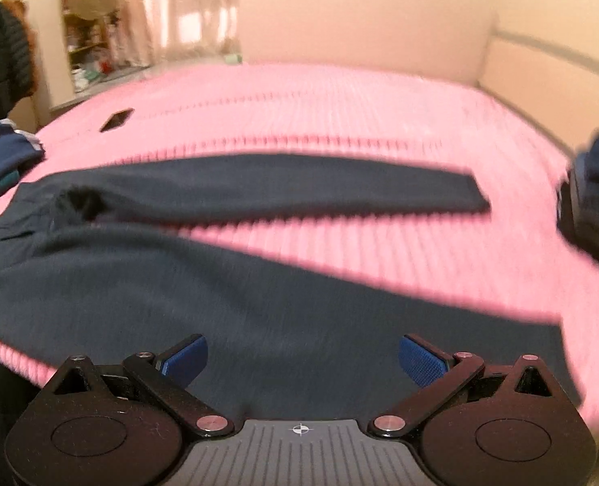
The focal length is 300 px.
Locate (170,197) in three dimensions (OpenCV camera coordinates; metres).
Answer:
(-0.160, -0.058, 0.351)

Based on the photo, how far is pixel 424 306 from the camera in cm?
24.0

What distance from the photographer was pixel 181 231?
0.317 meters

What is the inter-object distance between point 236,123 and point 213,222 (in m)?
0.362

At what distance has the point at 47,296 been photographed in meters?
0.235

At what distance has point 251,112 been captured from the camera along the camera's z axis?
0.656 metres

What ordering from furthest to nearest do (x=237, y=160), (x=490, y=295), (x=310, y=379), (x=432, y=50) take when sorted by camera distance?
(x=432, y=50), (x=237, y=160), (x=490, y=295), (x=310, y=379)

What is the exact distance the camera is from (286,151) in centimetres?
48.2

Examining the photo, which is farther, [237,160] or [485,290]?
[237,160]

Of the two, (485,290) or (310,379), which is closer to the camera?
(310,379)

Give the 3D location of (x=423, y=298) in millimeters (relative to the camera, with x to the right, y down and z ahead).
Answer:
(107, 47, 245)

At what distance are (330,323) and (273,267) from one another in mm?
71

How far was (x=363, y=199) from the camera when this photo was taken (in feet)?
1.145

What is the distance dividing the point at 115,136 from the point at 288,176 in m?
0.551

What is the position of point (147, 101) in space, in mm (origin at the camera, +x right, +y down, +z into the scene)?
(-507, -485, 849)

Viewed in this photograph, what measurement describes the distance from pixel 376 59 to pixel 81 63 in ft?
7.211

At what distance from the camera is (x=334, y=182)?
1.263ft

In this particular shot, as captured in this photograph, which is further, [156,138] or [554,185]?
[156,138]

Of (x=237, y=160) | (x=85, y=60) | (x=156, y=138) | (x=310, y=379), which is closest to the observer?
(x=310, y=379)

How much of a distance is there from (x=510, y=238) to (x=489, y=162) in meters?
0.250

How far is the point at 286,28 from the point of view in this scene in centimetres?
115.2

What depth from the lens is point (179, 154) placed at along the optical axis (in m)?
0.505

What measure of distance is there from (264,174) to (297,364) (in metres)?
0.264
